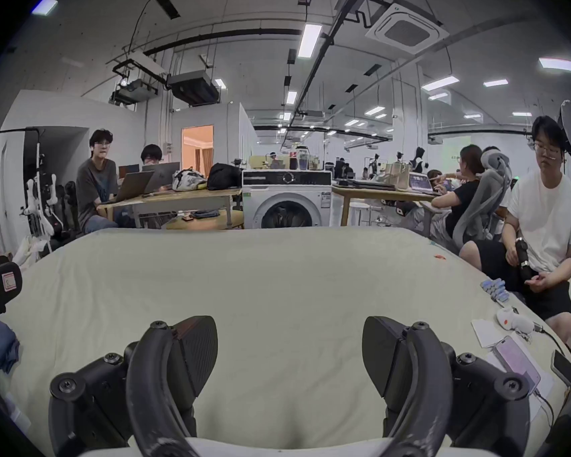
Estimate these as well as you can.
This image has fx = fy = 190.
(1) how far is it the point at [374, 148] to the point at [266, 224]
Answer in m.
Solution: Approx. 7.555 meters
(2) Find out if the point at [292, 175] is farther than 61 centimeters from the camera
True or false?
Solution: True
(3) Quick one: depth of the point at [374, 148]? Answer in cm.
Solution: Approx. 692.1 centimeters
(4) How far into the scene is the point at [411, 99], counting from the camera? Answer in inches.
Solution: Approx. 173.1 inches
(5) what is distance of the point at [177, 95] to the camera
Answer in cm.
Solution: Approx. 378.2 centimeters
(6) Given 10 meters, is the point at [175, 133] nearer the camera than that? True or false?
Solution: True
